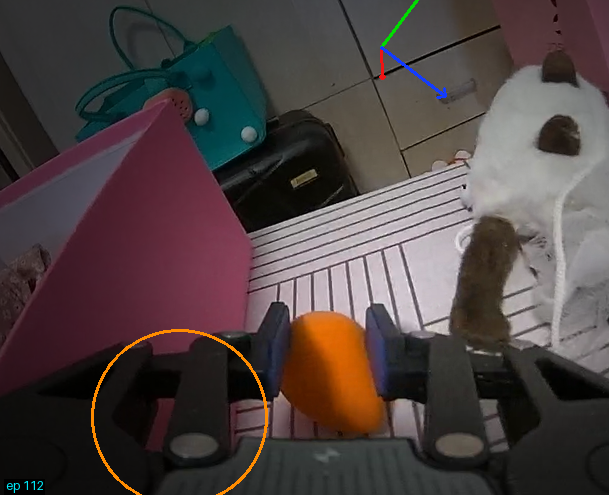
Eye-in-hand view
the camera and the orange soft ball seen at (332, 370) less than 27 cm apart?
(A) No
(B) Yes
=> (B) Yes
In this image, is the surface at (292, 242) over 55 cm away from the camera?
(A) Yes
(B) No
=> (B) No
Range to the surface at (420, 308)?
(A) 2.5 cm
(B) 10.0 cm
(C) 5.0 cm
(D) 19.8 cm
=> (D) 19.8 cm
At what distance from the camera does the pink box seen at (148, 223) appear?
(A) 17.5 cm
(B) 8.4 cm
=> (A) 17.5 cm
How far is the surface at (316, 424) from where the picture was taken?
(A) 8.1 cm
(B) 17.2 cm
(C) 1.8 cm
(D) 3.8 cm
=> (B) 17.2 cm
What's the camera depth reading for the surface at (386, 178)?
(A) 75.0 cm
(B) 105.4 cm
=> (B) 105.4 cm
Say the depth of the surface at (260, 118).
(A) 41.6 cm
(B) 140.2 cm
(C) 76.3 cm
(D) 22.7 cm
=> (C) 76.3 cm
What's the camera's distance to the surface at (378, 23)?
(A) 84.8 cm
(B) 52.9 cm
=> (A) 84.8 cm
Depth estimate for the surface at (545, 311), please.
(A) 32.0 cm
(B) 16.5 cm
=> (B) 16.5 cm
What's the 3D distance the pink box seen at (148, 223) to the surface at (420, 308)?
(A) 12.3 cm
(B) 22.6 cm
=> (A) 12.3 cm
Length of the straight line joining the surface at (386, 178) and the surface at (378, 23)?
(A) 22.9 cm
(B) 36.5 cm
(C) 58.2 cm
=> (B) 36.5 cm
